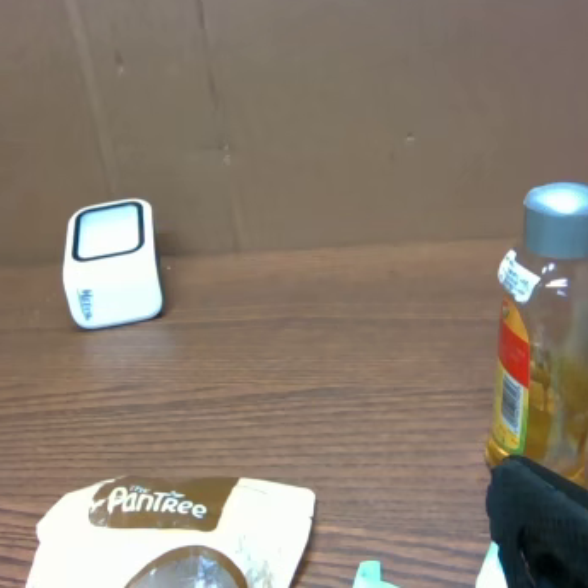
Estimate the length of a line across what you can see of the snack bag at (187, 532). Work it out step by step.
Actual size ≈ 14.3 cm
Edge pixels: (38, 532), (309, 532)
Size in pixels = 309 - 38 = 271 px
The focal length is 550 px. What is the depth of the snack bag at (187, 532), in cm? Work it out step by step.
Depth = focal length · actual size / size in pixels = 550 · 14.3 / 271 = 29.0 cm
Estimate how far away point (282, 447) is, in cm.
35.6
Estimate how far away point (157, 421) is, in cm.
39.9
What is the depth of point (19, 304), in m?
0.623
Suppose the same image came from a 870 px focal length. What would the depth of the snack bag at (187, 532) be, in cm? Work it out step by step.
Depth = focal length · actual size / size in pixels = 870 · 14.3 / 271 = 45.9 cm
